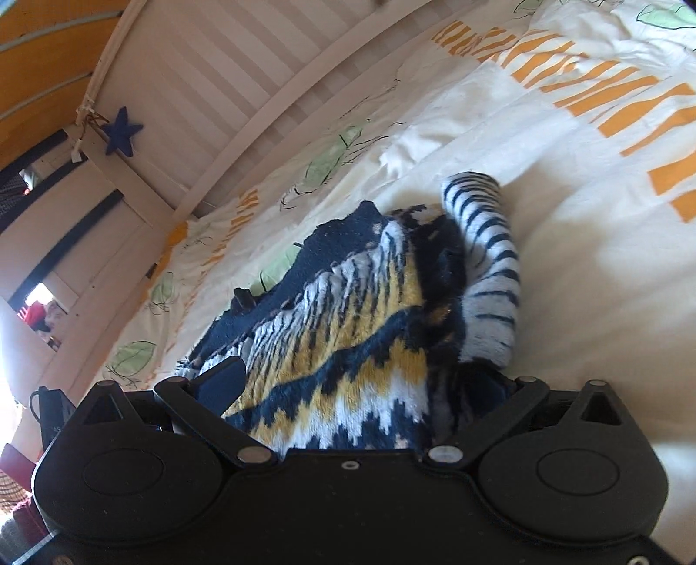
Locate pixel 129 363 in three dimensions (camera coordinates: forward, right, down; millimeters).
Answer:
(702, -593, 206)

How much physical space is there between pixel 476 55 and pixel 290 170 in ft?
2.105

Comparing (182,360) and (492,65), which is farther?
(182,360)

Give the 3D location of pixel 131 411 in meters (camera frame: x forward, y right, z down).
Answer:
(0.065, -0.056, 0.032)

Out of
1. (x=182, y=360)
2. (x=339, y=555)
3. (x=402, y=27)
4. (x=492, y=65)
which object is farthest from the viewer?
(x=402, y=27)

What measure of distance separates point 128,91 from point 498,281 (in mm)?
1536

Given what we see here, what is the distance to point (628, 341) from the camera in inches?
3.09

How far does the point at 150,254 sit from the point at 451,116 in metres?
1.284

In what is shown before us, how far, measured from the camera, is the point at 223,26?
77.3 cm

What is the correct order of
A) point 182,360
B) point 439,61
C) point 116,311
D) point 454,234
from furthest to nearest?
1. point 116,311
2. point 439,61
3. point 182,360
4. point 454,234

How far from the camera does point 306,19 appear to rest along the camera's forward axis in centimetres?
75.2

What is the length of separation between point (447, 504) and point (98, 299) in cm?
131.3

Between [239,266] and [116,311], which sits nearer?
[239,266]

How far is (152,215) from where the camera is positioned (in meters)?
1.235

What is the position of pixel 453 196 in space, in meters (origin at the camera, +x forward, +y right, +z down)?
(0.170, 0.056, -0.050)

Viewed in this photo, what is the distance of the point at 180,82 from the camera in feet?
3.041

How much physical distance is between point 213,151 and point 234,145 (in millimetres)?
123

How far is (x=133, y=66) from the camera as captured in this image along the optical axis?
86.4 centimetres

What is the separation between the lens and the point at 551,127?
179 millimetres

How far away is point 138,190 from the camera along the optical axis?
1201 mm

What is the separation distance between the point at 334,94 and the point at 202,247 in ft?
2.110

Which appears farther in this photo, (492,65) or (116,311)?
(116,311)

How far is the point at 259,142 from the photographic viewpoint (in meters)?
1.075
